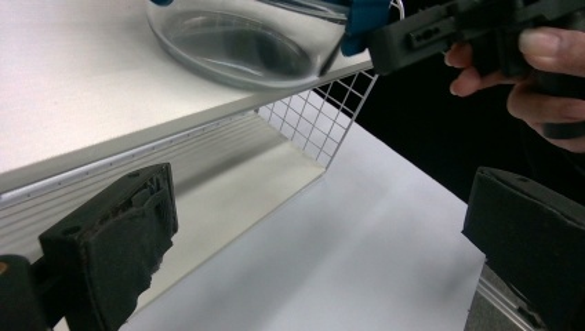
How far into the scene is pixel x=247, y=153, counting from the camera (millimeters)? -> Looks like 417 mm.
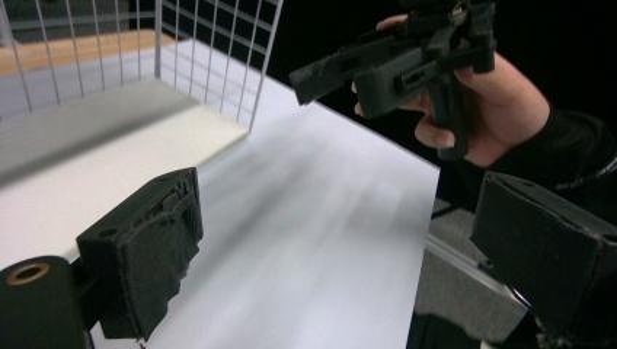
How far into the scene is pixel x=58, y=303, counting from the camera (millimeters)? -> Looks like 49 mm.
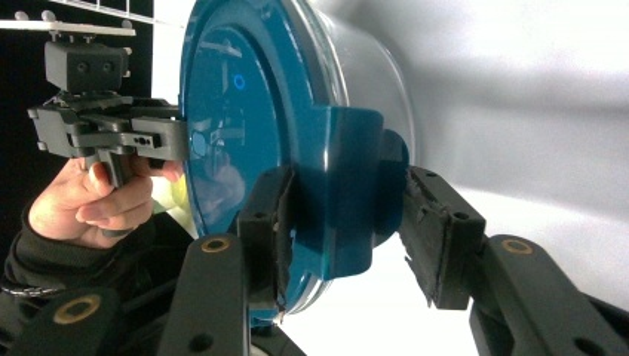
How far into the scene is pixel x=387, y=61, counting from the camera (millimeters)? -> Looks like 160 mm.
